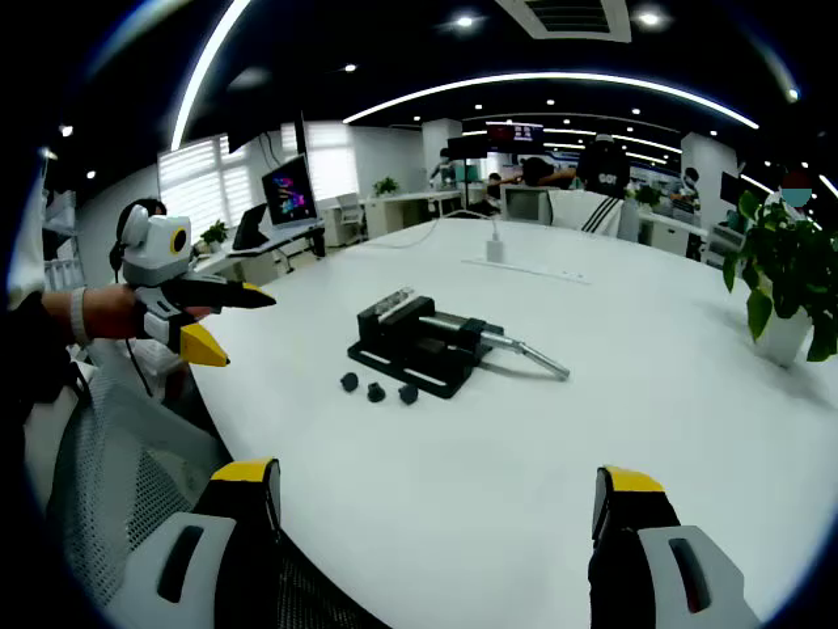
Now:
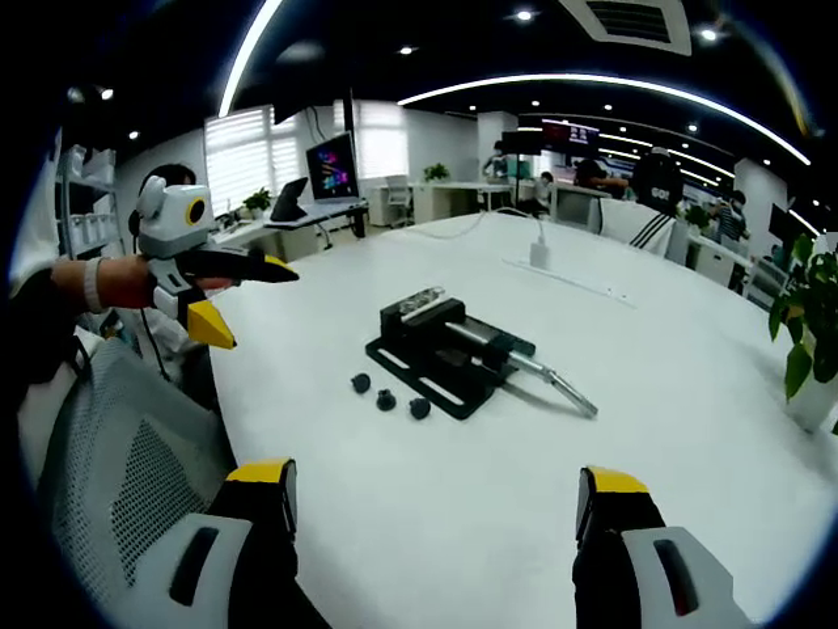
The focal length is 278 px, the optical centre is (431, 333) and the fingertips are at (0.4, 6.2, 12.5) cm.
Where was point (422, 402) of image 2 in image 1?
[409, 388]
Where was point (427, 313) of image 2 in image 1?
[401, 312]
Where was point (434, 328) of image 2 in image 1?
[409, 323]
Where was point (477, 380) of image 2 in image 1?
[455, 363]
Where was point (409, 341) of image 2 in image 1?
[387, 338]
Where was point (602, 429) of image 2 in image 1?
[578, 389]
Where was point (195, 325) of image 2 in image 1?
[189, 347]
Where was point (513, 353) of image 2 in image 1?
[484, 333]
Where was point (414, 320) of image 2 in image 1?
[390, 319]
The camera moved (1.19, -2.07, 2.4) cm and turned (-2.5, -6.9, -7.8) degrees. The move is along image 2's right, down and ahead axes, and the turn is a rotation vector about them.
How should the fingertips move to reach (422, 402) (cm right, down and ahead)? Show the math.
Match in image 1: (409, 388)
Lens distortion: small
With the camera's turn undone = (409, 388) rotated by (2.5, 6.9, 7.8) degrees = (436, 374)
Shift in y = 374 − 402 = -28 px
Pixels from centre = 374 − 333 = 41 px
Depth = (focal length × move down − pixels from centre × move ahead) / shift = (278 × (-2.07) − 41 × 2.4) / (-28) = (-575.46 − 98.4) / (-28) = -673.86 / (-28) = 24.1 cm
Right of the camera = (x − centre x) × depth / focal length = (422 − 431) × 24.1 / 278 = -0.8 cm
Down from the camera = (y − centre y) × depth / focal length = (402 − 333) × 24.1 / 278 = 6.0 cm
From the fingertips = (right, down, depth) − fingertips = (-0.8, 6.0, 24.1) − (0.4, 6.2, 12.5) = (-1.2, -0.2, 11.6) cm
Would the fingertips close on that exact spot? no
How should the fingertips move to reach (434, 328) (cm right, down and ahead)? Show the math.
Match in image 1: (409, 323)
Lens distortion: small
With the camera's turn undone = (409, 323) rotated by (2.5, 6.9, 7.8) degrees = (445, 310)
Shift in y = 310 − 328 = -18 px
Pixels from centre = 310 − 333 = -23 px
Depth = (focal length × move down − pixels from centre × move ahead) / shift = (278 × (-2.07) − (-23) × 2.4) / (-18) = (-575.46 − (-55.2)) / (-18) = -520.26 / (-18) = 28.9 cm
Right of the camera = (x − centre x) × depth / focal length = (434 − 431) × 28.9 / 278 = 0.3 cm
Down from the camera = (y − centre y) × depth / focal length = (328 − 333) × 28.9 / 278 = -0.5 cm
From the fingertips = (right, down, depth) − fingertips = (0.3, -0.5, 28.9) − (0.4, 6.2, 12.5) = (-0.1, -6.7, 16.4) cm
Would the fingertips close on that exact spot? no
